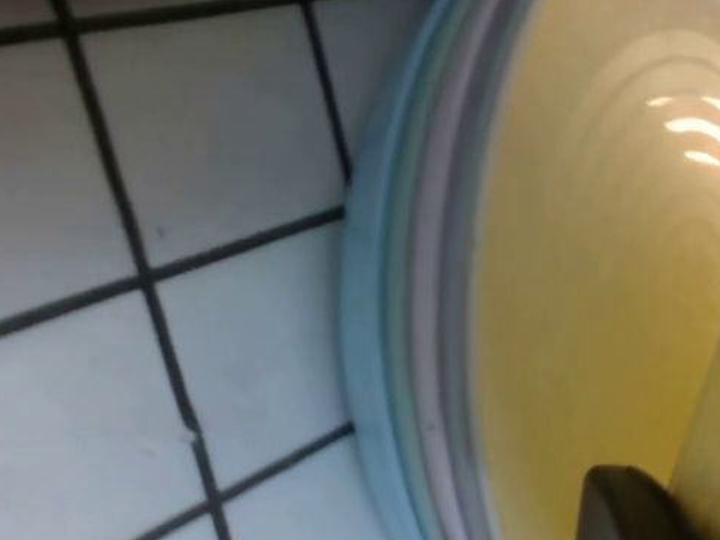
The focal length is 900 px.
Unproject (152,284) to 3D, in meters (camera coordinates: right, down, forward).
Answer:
(-0.043, 0.003, 0.189)

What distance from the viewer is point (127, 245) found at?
0.185m

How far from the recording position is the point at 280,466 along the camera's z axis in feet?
0.683

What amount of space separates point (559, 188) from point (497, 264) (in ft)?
0.094

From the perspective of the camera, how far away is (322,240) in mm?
221

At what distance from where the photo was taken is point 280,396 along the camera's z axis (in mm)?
210

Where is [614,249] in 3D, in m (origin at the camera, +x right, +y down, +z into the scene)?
(0.063, -0.005, 0.229)

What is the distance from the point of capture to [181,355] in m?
0.192

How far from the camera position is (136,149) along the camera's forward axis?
188mm

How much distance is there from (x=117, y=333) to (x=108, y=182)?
3.1 centimetres

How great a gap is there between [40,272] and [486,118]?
9.2cm

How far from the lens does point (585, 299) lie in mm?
221

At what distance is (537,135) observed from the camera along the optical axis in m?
0.211

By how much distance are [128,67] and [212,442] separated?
3.20 inches

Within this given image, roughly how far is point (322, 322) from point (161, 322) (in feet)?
0.145

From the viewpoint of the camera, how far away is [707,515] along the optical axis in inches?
4.05

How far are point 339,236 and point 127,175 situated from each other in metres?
0.058

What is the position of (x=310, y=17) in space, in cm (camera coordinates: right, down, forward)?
(-1.2, -6.1, 22.3)
